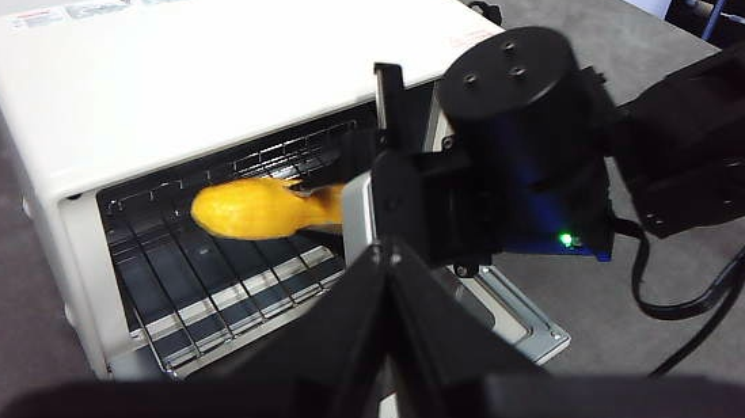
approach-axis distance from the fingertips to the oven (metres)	0.31
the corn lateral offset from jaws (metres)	left by 0.08
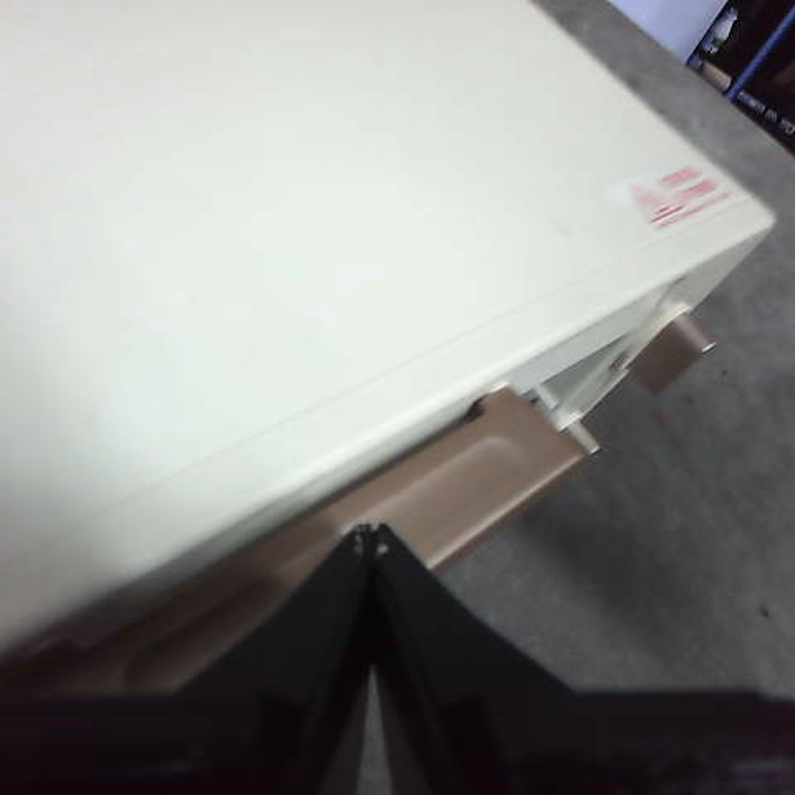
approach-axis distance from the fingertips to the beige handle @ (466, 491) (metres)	0.04
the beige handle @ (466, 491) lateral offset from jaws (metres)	right by 0.02
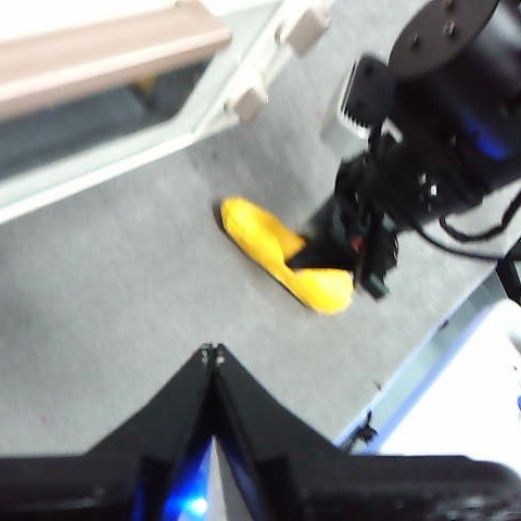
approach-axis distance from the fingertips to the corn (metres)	0.27
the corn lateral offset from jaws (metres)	right by 0.05
